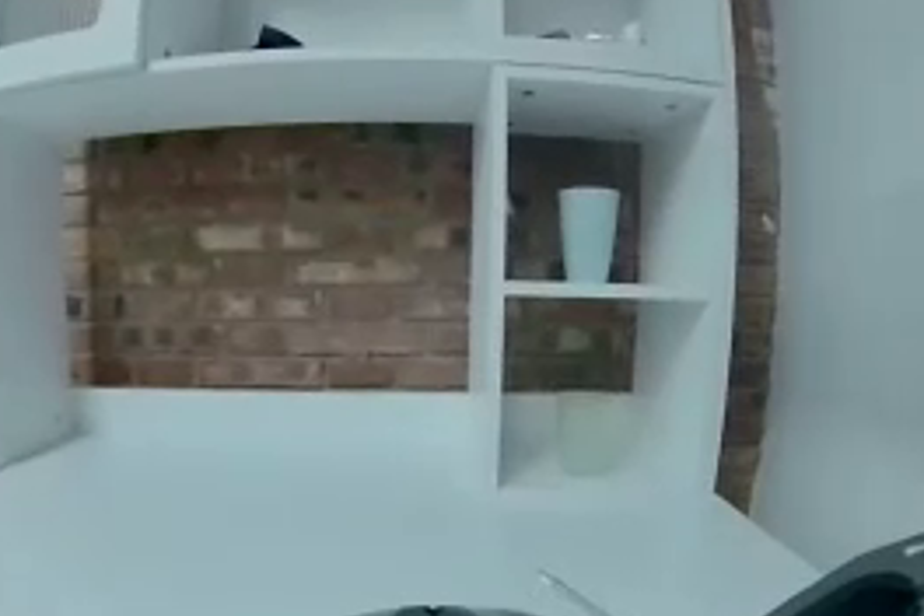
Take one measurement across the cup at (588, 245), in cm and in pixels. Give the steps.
Physical size ≈ 13.0 cm
Endpoints: (588, 187), (588, 285)
Apparent size = 285 - 187 = 98 px
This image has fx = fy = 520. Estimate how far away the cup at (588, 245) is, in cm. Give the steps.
Depth = focal length · physical size / apparent size = 520 · 13.0 / 98 = 69.0 cm
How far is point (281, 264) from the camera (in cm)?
87.8
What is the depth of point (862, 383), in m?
0.73
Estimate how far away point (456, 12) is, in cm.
75.5
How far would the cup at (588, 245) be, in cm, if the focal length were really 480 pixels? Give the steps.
Depth = focal length · physical size / apparent size = 480 · 13.0 / 98 = 63.7 cm
